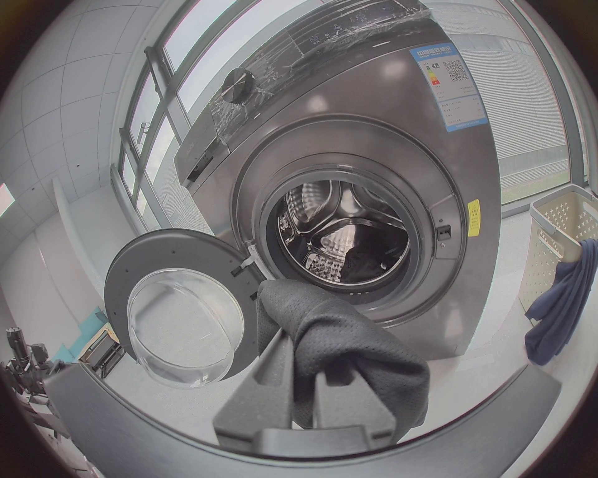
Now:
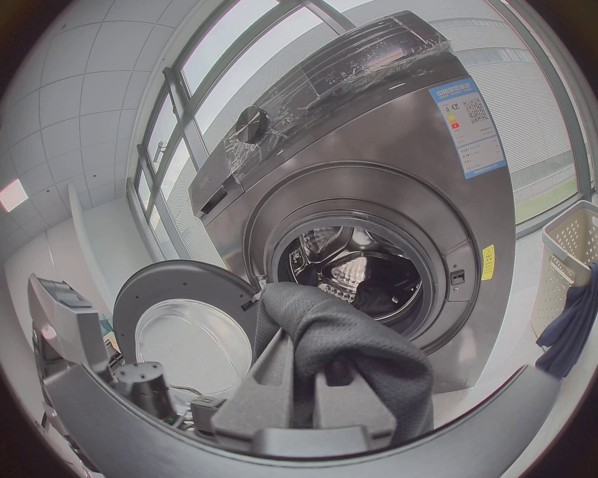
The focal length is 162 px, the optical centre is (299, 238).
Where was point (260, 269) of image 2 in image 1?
[248, 234]
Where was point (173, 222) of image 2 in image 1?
[160, 204]
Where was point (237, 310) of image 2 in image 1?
[227, 276]
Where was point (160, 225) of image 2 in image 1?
[147, 210]
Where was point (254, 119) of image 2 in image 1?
[240, 79]
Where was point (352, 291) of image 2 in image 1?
[341, 260]
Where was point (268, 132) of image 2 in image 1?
[253, 90]
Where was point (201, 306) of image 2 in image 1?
[191, 274]
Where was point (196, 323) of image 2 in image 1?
[186, 291]
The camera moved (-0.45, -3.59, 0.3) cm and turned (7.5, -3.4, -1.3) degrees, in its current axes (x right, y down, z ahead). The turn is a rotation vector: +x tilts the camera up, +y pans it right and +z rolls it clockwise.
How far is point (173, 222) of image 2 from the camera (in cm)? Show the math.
In image 1: (160, 204)
Lens distortion: too large to triangulate
Estimated depth ≈ 215.8 cm
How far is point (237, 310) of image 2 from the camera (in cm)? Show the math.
In image 1: (227, 276)
Lens distortion: too large to triangulate
Estimated depth ≈ 33.5 cm
